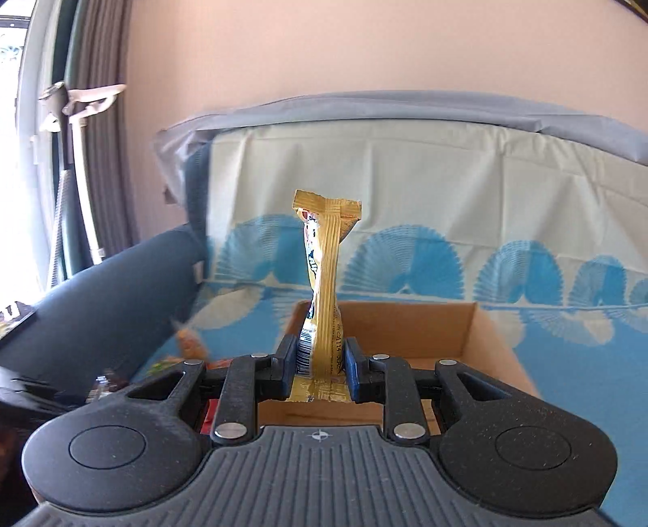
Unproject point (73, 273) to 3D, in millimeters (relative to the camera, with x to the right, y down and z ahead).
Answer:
(-787, 4, 727)

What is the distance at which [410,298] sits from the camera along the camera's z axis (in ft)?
2.117

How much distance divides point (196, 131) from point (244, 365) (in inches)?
31.36

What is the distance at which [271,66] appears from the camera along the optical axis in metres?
0.741

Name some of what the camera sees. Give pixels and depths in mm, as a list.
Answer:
- yellow snack pack (324, 292): 127 mm
- box (409, 328): 443 mm

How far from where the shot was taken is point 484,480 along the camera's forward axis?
1.50 inches

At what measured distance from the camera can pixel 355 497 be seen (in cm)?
3.9

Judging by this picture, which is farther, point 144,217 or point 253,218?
point 144,217

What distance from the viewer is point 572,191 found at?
0.551m

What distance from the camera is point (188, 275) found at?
655mm

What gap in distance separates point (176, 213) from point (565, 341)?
1.200m

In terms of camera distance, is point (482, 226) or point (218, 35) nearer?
point (482, 226)

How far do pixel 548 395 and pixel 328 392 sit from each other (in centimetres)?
47.3

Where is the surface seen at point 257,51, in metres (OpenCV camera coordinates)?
(-0.192, -0.669, 0.728)

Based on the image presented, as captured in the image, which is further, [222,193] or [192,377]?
[222,193]

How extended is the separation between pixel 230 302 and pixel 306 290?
16.9 cm

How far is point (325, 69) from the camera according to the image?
72.2cm

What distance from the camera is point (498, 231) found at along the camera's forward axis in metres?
0.609
